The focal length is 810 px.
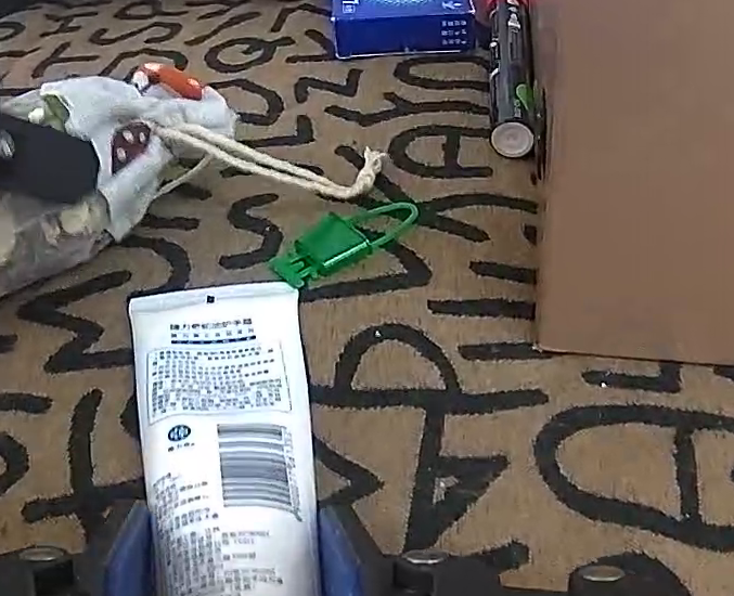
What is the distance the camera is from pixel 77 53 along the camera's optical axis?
333mm

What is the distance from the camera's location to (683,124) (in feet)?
0.497

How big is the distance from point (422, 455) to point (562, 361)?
4.9 centimetres

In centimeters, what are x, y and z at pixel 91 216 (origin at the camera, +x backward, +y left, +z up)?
(-20.3, 7.2, 2.2)

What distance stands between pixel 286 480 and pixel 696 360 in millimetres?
126

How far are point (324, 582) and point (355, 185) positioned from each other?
0.500ft

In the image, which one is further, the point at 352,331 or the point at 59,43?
the point at 59,43

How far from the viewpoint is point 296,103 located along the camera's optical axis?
0.950 feet

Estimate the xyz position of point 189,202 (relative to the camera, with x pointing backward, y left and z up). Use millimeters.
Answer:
(-250, 56, 31)

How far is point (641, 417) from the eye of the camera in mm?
189

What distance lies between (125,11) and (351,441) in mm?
273

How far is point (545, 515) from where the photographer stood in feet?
0.556

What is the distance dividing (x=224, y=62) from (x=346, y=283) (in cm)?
14.0

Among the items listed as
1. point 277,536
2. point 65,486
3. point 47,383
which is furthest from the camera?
point 47,383

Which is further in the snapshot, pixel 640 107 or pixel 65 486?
pixel 65 486

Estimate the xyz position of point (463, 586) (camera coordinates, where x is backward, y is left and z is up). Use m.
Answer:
(-0.088, -0.012, -0.033)

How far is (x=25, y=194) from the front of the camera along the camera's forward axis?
7.10 inches

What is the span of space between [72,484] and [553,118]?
133 millimetres

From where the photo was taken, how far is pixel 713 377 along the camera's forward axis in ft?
0.650

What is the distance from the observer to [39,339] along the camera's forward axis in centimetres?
20.7

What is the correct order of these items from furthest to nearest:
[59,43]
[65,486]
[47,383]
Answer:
1. [59,43]
2. [47,383]
3. [65,486]

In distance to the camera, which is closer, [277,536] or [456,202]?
[277,536]

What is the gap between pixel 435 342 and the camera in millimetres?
208
